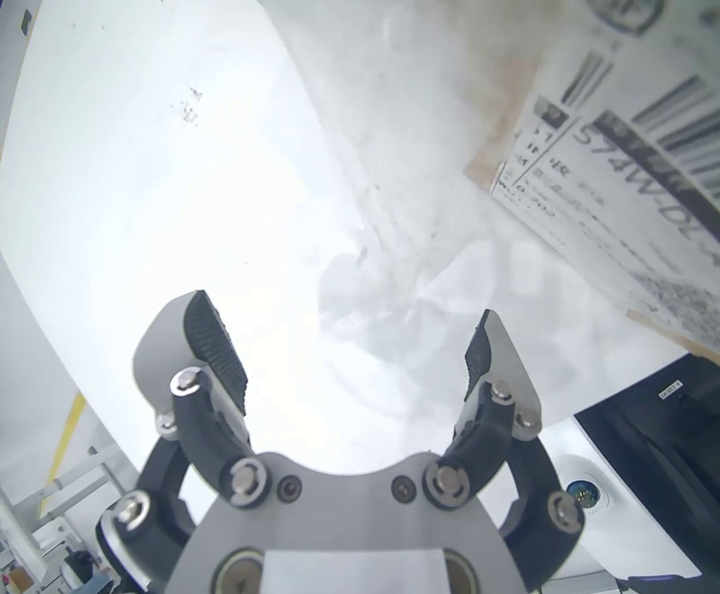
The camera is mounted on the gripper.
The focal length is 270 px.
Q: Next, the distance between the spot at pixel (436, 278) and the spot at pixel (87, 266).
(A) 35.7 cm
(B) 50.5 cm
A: (A)
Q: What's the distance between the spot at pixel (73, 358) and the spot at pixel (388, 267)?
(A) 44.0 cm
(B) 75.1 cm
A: (A)
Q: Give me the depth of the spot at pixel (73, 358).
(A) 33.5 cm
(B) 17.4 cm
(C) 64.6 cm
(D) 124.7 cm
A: (A)
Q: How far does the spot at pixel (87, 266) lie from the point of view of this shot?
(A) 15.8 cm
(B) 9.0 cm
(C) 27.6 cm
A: (C)
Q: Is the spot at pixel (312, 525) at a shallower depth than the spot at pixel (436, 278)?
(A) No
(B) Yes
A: (B)
